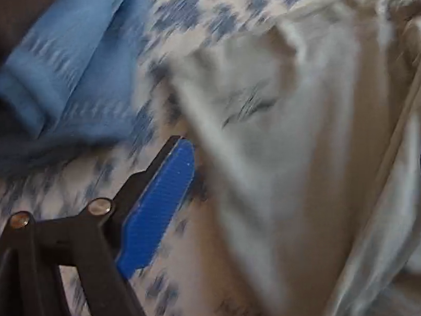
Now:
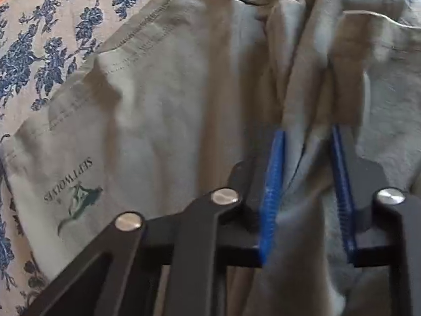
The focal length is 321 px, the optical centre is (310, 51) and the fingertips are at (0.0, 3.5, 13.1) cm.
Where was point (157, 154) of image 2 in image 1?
[326, 87]
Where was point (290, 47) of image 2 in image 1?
out of view
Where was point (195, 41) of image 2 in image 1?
[351, 31]
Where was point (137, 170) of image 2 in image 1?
[309, 94]
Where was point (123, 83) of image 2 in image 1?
[298, 43]
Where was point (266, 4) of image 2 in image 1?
[397, 23]
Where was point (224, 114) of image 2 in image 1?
[375, 72]
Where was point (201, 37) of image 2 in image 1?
[355, 30]
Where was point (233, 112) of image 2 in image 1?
[381, 72]
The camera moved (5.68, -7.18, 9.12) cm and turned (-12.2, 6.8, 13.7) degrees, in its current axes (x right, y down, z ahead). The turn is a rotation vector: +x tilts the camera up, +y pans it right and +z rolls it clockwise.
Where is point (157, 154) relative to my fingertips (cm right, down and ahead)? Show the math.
Same point in image 1: (326, 87)
Lens distortion: too large to triangulate
Depth ≈ 13.4 cm
Right of the camera ≈ -7.2 cm
Down from the camera ≈ 4.9 cm
Offset = (right, down, depth) - fingertips = (-7.2, 4.9, 13.4) - (0.0, 3.5, 13.1) = (-7.2, 1.4, 0.3) cm
Would the fingertips close on that exact spot? no
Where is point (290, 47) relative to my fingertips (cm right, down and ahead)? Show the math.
Same point in image 1: out of view, so can't triangulate
Depth ≈ 14.9 cm
Right of the camera = (x - centre x) × depth / focal length = (290 - 310) × 14.9 / 321 = -0.9 cm
Down from the camera = (y - centre y) × depth / focal length = (47 - 51) × 14.9 / 321 = -0.2 cm
Offset = (right, down, depth) - fingertips = (-0.9, -0.2, 14.9) - (0.0, 3.5, 13.1) = (-0.9, -3.7, 1.8) cm
Would the fingertips close on that exact spot? no
